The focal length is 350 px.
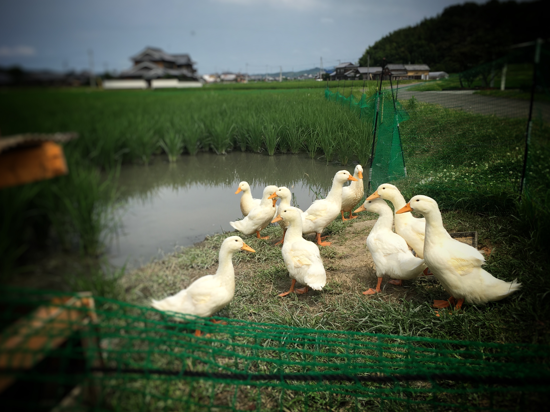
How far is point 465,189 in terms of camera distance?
5066mm

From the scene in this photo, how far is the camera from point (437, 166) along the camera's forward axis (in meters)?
5.35

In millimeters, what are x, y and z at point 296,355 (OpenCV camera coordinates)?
(186, 1303, 3048)

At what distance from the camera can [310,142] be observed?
4.67 m

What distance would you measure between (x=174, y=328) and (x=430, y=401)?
74.9 inches

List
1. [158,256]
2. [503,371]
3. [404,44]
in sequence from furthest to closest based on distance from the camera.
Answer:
1. [404,44]
2. [503,371]
3. [158,256]

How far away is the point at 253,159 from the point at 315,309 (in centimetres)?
173

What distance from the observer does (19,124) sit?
1554 mm

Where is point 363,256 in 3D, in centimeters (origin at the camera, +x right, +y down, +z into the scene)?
(120, 68, 475)

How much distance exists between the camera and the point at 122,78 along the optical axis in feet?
6.66

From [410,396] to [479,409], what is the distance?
0.47m

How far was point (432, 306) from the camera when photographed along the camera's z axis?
3.69 m

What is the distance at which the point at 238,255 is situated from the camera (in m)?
4.18

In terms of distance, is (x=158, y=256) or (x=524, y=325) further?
(x=524, y=325)

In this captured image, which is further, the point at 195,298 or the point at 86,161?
the point at 195,298

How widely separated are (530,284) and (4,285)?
4.27m

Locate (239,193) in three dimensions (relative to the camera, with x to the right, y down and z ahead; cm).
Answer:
(-33, -11, 329)

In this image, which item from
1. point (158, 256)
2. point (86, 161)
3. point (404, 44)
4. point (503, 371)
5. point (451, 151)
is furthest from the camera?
point (451, 151)

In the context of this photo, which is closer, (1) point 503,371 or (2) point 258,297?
(1) point 503,371

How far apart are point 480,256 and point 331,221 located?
2.48 metres

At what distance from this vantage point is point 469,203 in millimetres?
5062

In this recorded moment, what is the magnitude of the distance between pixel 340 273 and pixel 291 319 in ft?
3.90

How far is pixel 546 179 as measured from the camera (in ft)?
12.2
